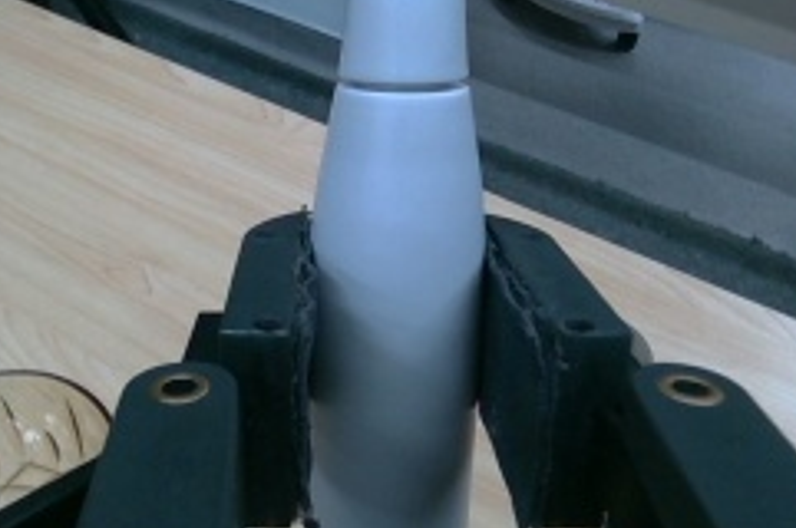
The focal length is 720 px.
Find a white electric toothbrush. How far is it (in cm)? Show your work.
Position in the image: (401, 219)
Edges: (315, 227), (483, 228)
Span in the image = √((483 − 315)² + (228 − 227)²) = 168 px
True span ≈ 2.2 cm
Depth = focal length × true span ÷ span in the image = 720 × 2.2 ÷ 168 = 9.4 cm
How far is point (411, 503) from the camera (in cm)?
9.7
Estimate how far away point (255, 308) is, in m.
0.08
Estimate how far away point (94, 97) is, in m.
0.51
